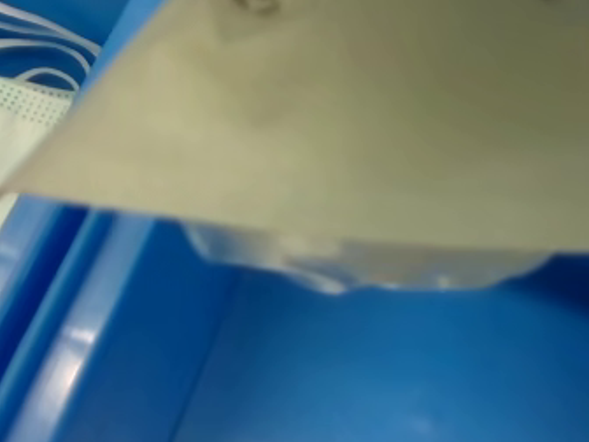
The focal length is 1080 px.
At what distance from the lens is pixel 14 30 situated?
1.126 feet

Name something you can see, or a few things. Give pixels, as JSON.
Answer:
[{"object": "cotton packet", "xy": [390, 79]}]

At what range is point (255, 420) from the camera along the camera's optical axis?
1.013 ft

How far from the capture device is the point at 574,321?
1.082ft

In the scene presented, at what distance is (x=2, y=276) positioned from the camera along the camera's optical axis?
0.645 ft

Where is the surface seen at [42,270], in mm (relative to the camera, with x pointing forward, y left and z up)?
(198, 45, -9)

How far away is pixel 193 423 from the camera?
1.007ft

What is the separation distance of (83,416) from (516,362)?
0.160m

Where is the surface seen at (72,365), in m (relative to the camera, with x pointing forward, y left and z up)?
(0.191, 0.038, -0.025)

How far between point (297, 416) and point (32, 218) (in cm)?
13.2

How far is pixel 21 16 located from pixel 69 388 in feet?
0.585

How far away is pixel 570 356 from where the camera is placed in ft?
1.064

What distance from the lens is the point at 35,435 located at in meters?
0.186

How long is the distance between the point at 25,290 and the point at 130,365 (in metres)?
0.037

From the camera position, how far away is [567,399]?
318 mm
